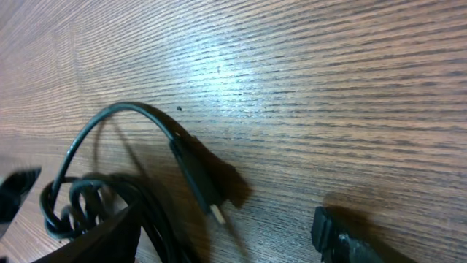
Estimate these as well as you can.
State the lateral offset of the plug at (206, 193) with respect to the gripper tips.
Around 12 mm to the left.
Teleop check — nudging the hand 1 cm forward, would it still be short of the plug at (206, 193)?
yes
